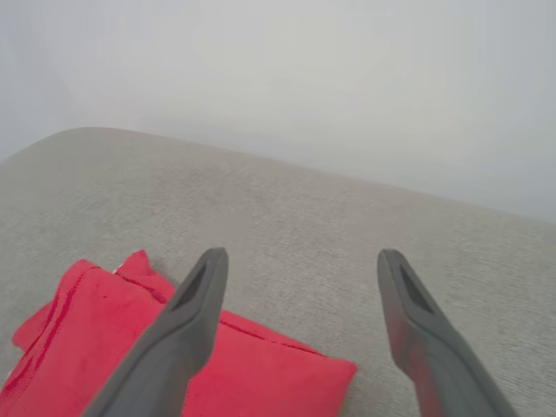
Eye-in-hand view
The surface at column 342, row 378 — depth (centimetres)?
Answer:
About 22.6 cm from the camera.
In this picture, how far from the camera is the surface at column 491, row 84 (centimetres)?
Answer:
Close to 41.3 cm.
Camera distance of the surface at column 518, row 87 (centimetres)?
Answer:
Close to 40.0 cm.
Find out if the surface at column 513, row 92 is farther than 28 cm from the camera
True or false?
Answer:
True
